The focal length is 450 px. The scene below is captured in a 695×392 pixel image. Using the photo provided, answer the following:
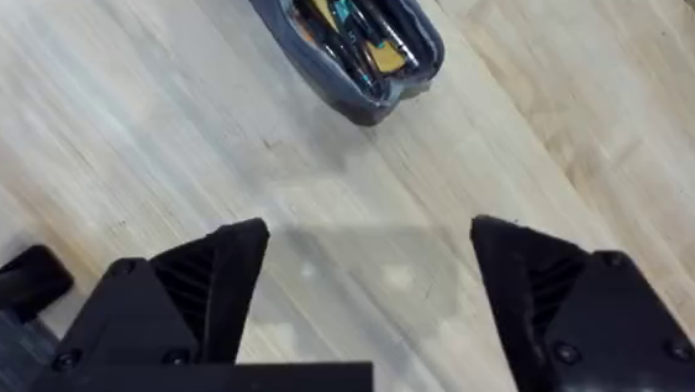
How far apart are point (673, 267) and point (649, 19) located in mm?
257

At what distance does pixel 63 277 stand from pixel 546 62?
18.80 inches

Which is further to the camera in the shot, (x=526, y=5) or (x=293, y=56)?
(x=526, y=5)

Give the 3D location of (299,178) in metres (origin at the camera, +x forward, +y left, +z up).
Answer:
(0.411, 0.043, 0.016)

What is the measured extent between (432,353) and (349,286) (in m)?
0.103

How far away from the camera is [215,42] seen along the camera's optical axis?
1.323 ft

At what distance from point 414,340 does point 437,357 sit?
2.9cm

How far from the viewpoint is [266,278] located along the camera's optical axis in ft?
1.339

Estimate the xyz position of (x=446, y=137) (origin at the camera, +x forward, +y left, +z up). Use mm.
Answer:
(426, -94, 55)

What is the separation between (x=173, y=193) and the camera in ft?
1.310

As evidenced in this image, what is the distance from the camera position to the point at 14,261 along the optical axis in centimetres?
37.3

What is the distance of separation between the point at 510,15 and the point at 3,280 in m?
0.479

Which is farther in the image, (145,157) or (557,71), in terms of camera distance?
(557,71)

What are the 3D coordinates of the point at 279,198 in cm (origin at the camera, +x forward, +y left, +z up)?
(40.9, 6.1, -0.2)

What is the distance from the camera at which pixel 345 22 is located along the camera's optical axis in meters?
0.380

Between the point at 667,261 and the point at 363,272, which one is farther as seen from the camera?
the point at 667,261

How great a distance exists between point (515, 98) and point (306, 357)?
31.5 cm

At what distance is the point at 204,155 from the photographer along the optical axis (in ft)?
1.320

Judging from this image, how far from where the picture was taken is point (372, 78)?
1.246ft

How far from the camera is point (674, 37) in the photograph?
45.3cm

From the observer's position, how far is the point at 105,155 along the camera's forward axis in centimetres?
39.3
